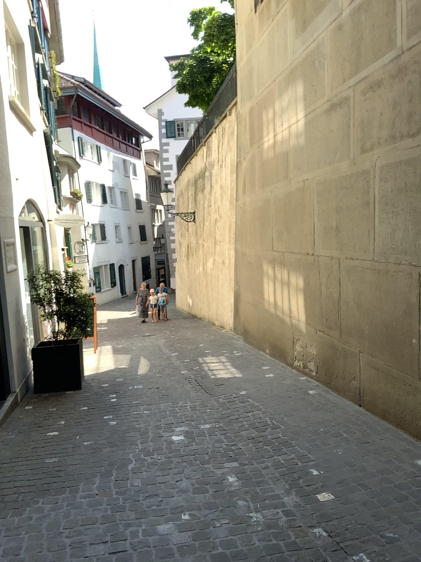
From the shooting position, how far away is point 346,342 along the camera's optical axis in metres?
4.83

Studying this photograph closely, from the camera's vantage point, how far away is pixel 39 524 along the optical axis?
9.31 ft

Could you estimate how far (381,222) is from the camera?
13.2ft

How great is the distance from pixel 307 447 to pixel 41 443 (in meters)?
2.35

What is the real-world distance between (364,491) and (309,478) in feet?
1.28

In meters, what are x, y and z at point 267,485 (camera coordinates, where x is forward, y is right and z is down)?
(3.21, 0.39, 1.41)

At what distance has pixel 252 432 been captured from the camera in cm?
421

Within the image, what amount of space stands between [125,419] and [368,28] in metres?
4.32

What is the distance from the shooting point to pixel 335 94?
479 cm

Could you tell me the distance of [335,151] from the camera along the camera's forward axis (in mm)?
4836

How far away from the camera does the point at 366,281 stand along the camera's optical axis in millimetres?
4348

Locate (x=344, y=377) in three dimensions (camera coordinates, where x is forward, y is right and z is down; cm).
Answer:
(493, 140, 103)

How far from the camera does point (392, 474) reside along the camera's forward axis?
10.5ft

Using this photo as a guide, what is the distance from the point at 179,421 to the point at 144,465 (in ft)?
3.28

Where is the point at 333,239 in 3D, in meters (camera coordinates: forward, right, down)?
(4.98, 1.30, -0.43)

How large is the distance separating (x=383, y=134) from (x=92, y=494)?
3.58 meters

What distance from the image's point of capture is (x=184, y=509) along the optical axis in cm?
293
